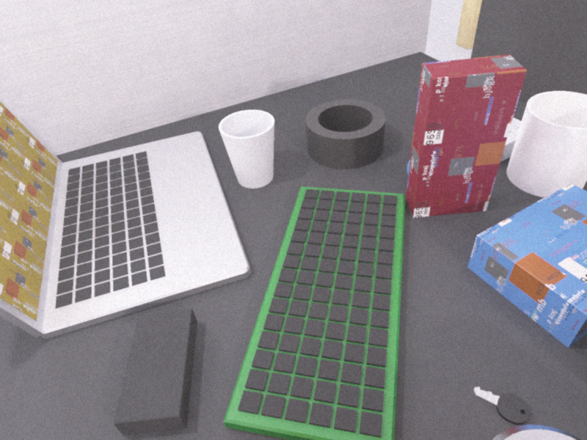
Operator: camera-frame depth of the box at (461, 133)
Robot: Approximately 0.438 meters.
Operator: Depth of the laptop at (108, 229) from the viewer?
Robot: Around 0.520 meters.
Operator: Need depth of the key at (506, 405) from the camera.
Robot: Approximately 0.340 meters.
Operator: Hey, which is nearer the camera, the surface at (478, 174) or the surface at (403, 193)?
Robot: The surface at (478, 174) is closest.
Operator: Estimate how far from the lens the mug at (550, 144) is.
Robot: 0.480 meters.
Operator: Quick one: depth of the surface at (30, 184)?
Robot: 0.528 meters.
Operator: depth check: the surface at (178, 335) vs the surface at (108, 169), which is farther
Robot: The surface at (108, 169) is further.
